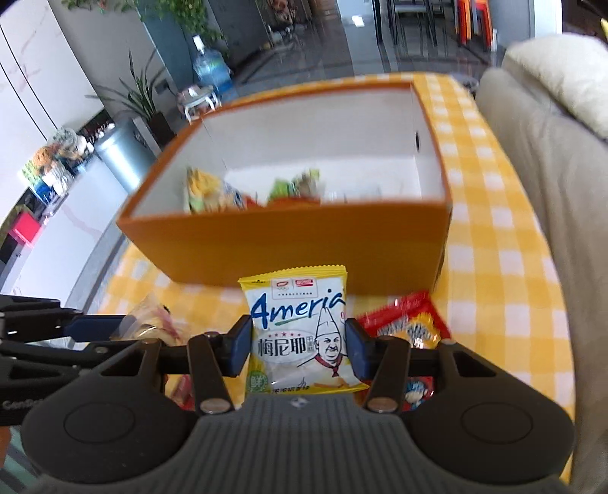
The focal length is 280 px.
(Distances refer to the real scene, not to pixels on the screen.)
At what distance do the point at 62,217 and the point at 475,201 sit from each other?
156.9cm

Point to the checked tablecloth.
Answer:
(494, 236)

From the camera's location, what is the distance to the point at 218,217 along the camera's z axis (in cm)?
20.1

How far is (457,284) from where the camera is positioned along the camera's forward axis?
0.23m

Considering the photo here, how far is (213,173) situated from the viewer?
40.5 cm

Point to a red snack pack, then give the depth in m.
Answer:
(410, 323), 0.206 m

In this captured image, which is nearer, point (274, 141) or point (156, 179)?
point (156, 179)

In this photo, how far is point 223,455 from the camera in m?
0.04

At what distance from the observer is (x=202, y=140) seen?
14.55 inches

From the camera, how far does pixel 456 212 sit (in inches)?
11.01

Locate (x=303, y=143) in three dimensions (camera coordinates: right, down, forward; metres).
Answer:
(0.006, -0.156, 0.373)

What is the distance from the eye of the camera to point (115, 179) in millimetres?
1327

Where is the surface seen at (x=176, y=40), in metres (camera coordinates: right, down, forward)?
(-1.103, -1.940, 1.824)

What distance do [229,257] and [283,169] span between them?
208 millimetres

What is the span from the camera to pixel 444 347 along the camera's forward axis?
3.31 inches

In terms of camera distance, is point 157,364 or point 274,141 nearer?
point 157,364

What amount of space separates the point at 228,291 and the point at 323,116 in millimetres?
242

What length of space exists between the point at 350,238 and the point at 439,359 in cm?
12.2

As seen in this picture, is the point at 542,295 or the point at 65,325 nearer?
the point at 65,325
